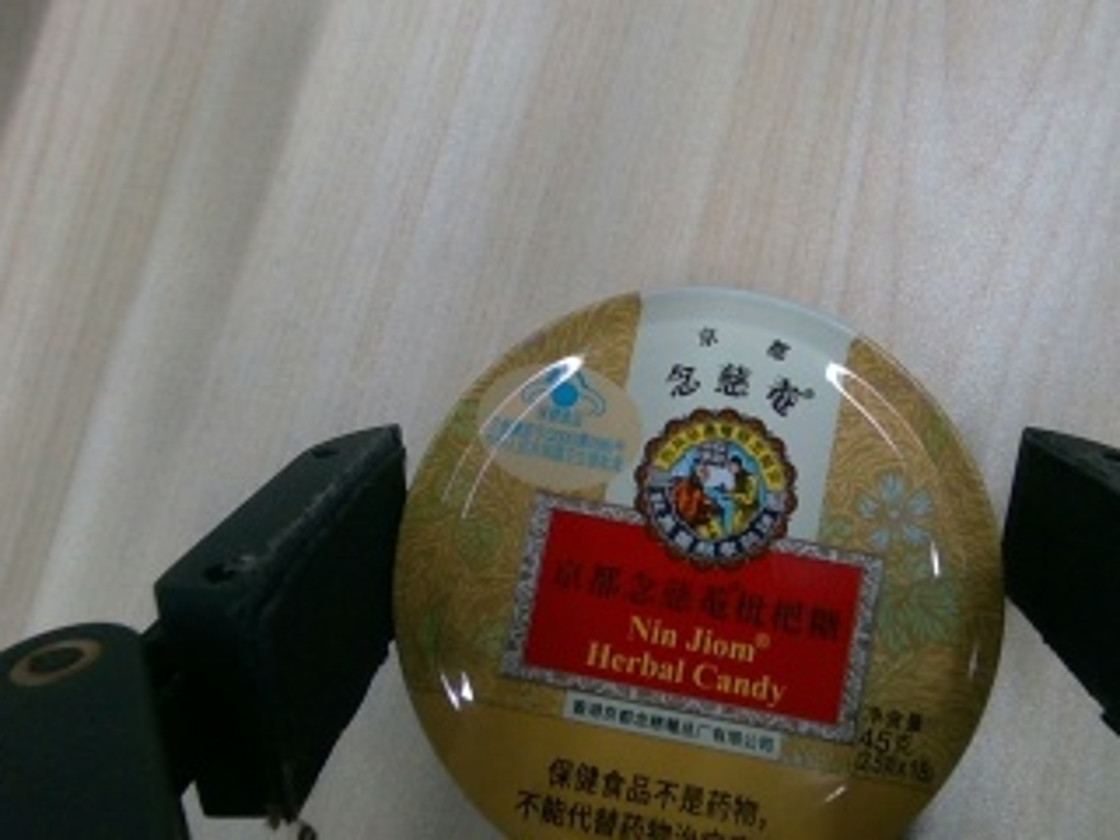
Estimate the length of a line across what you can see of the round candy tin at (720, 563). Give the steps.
Actual size ≈ 6.3 cm
Edge pixels: (400, 558), (999, 568)
Size in the image = √((999 − 400)² + (568 − 558)²) = 599 px
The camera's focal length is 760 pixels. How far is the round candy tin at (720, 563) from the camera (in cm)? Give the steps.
Depth = focal length × actual size / size in the image = 760 × 6.3 / 599 = 8.0 cm
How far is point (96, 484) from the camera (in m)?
0.114
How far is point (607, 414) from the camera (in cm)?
7.8
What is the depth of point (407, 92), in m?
0.118
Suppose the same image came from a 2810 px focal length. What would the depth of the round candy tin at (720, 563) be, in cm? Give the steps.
Depth = focal length × actual size / size in the image = 2810 × 6.3 / 599 = 29.6 cm
